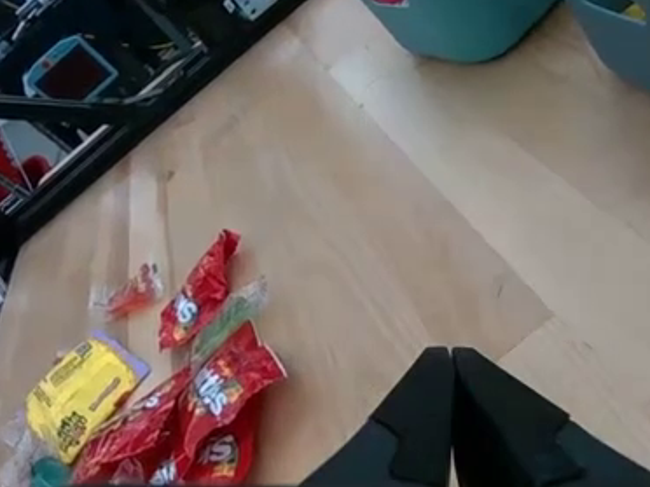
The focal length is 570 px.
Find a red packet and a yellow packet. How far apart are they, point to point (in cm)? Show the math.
Red packet: at (191, 309), depth ~ 36.5 cm
Yellow packet: at (86, 386), depth ~ 36.9 cm
Difference across the image ~ 8.8 cm
Depth difference = 36.9 - 36.5 = 0.4 cm
Straight-line distance = sqrt(difference across the image**2 + depth difference**2) = sqrt(8.8**2 + 0.4**2) = 8.8 cm
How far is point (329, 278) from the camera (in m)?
0.323
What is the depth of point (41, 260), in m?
0.622
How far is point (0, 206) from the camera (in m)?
0.711
